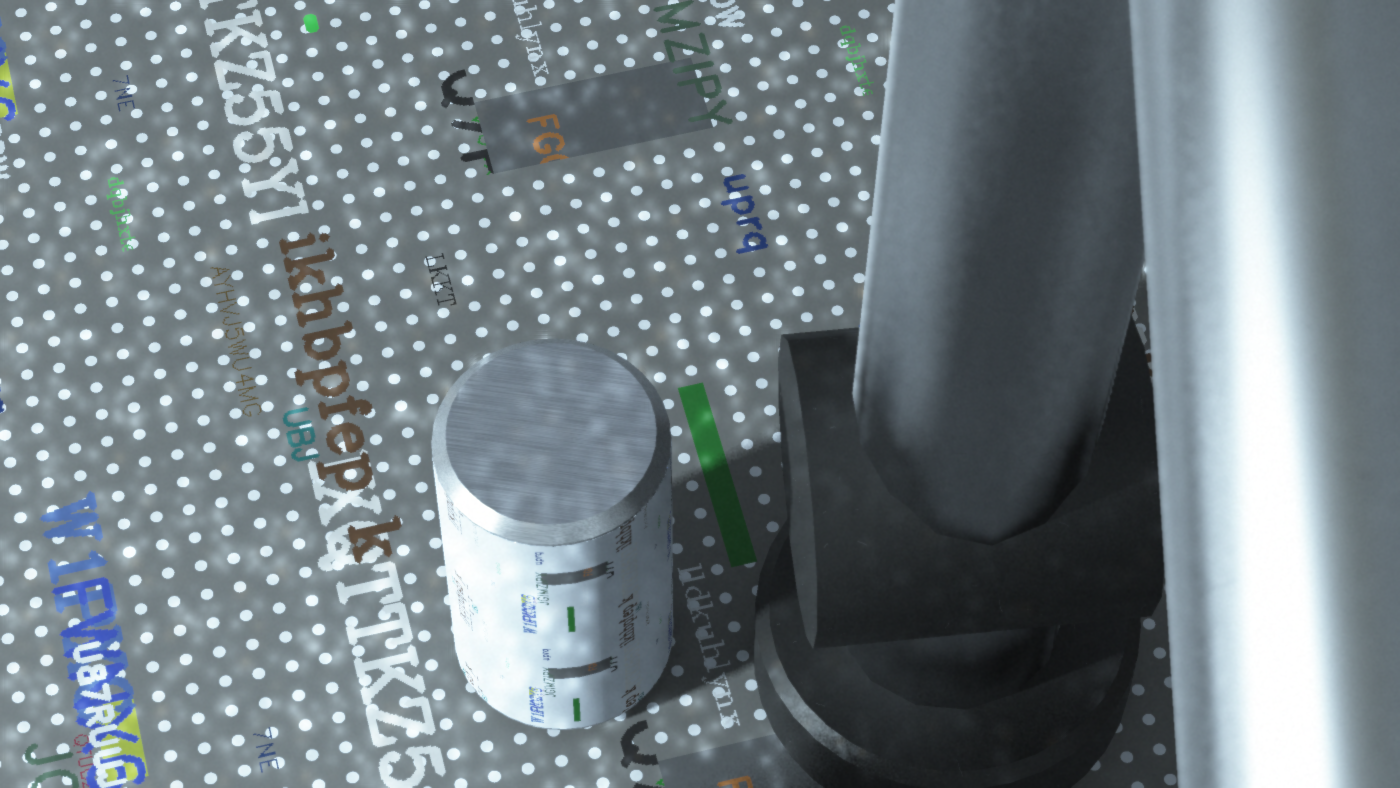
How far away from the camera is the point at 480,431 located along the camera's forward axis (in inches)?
38.73

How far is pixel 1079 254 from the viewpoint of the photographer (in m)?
0.813

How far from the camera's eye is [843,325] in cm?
114.7

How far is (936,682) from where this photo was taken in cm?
102.4

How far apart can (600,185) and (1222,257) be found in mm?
743

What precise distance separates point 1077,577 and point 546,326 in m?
0.251

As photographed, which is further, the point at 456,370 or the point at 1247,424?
the point at 456,370

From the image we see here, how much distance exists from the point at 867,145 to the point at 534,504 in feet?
0.850

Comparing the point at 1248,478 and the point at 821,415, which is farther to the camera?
the point at 821,415

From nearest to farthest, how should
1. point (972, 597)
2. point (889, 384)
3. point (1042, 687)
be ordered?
point (889, 384) < point (972, 597) < point (1042, 687)

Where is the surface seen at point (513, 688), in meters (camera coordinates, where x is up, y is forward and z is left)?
(-0.086, 1.050, 0.055)

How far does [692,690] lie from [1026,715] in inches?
4.16

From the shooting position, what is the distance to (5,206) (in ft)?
3.838

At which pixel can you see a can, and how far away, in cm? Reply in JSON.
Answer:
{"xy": [557, 531], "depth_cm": 96.9}

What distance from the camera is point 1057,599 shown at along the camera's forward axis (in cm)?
96.3

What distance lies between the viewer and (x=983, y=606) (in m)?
0.962

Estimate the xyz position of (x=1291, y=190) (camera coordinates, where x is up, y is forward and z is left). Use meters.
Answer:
(0.025, 0.432, -0.071)

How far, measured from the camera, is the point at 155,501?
1.112 meters
